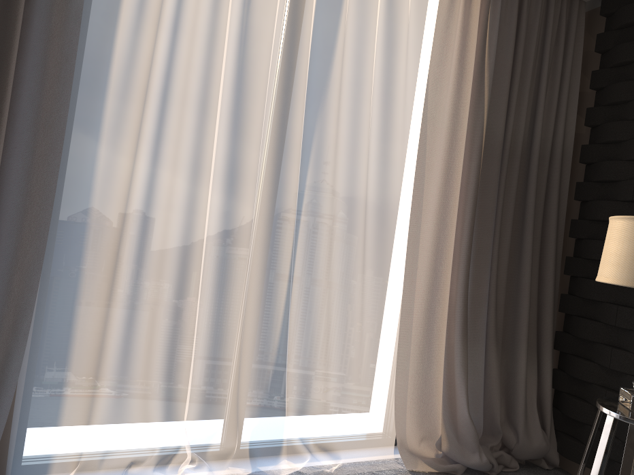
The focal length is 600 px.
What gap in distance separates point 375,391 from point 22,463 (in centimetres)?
141

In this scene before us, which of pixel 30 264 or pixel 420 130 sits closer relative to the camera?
pixel 30 264

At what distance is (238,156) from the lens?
235 cm

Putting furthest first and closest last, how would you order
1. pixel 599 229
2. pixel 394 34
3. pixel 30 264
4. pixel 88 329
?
pixel 599 229
pixel 394 34
pixel 88 329
pixel 30 264

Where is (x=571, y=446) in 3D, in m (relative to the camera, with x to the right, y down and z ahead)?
(1.25, 1.03, 2.84)

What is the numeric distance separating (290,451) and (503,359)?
3.86 feet

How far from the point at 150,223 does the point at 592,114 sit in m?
2.25

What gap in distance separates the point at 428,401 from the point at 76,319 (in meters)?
1.56

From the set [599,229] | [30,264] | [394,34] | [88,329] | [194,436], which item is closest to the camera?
[30,264]

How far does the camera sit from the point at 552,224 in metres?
3.05

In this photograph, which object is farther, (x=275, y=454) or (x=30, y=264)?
(x=275, y=454)

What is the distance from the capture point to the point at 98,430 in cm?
229

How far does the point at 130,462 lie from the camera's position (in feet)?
7.63

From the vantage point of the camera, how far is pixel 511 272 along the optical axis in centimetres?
303

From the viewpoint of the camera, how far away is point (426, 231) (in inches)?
110

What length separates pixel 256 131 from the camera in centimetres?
235

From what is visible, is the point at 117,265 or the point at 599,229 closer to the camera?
the point at 117,265

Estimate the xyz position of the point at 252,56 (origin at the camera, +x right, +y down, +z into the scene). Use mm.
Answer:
(-247, -697, 2331)

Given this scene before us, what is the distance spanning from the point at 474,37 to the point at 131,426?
7.33ft

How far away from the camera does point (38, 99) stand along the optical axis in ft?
6.51

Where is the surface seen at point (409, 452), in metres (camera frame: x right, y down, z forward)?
(0.43, 1.00, 2.77)

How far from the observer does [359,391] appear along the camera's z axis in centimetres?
273

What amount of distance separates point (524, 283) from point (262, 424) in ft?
4.70
